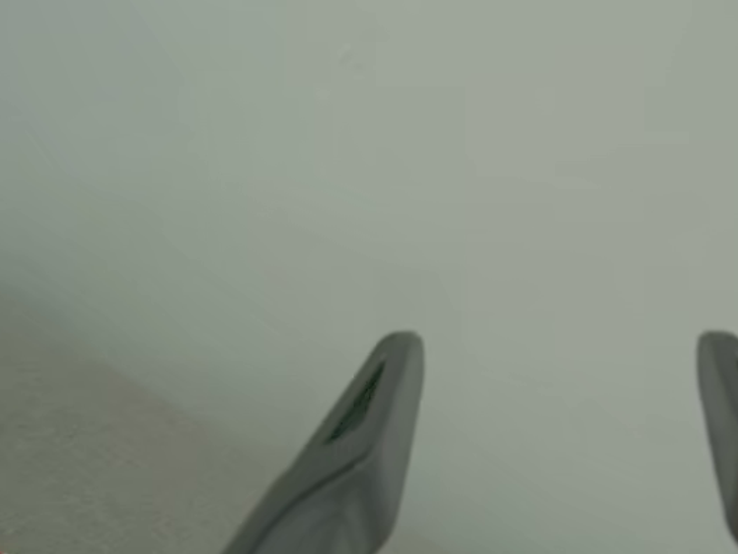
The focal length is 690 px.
(1) Does the surface at (113, 437) appear deeper in the image than the surface at (345, 165)? True or false?
Solution: false
(2) What's the camera's distance to the surface at (717, 147)? A rough figure will do.
Solution: 18 inches
(3) Report the depth value at the surface at (717, 272). A rough figure will do.
Solution: 19 inches
(4) Estimate the distance between the camera and the surface at (593, 523). A rough figure will do.
Solution: 21 inches
(5) I'd like the distance from the camera to the surface at (111, 241). A rough figure will do.
Solution: 31 inches
(6) camera to the surface at (438, 211) distance pls
A rough figure will do.
Solution: 23 inches
(7) How far would I have to move to get from the surface at (438, 211) to the surface at (111, 241) in a straight line? A rough figure will do.
Solution: 14 inches
